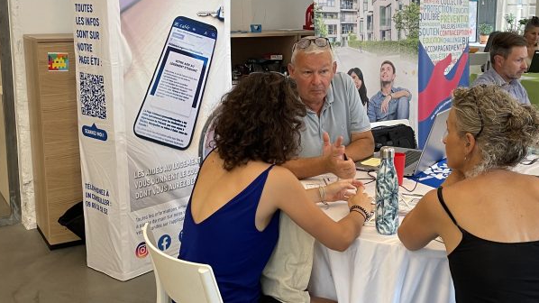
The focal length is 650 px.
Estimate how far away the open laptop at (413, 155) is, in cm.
268.8
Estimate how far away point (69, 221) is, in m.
3.914
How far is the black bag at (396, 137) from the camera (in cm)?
322.5
